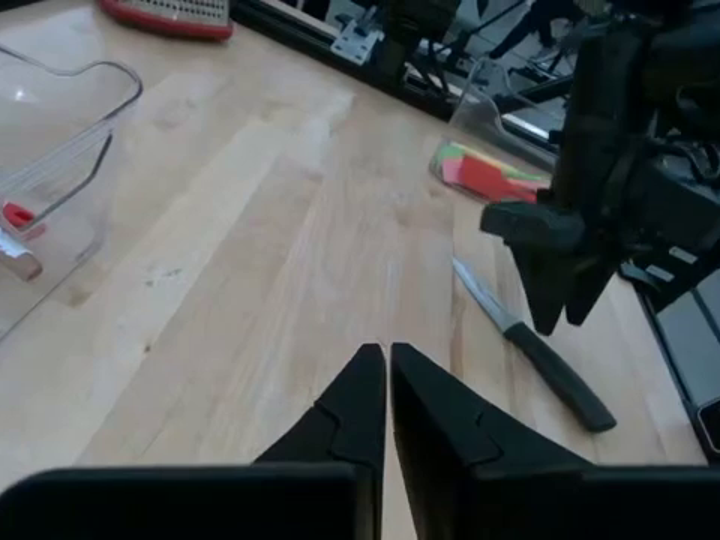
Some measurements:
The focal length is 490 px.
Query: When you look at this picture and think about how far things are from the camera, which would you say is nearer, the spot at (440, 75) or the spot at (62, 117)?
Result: the spot at (62, 117)
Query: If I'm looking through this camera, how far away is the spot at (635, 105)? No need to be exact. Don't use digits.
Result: thirty centimetres
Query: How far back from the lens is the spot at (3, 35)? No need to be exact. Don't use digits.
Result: forty-two centimetres
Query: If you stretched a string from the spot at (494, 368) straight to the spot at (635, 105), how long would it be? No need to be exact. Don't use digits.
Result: twenty centimetres
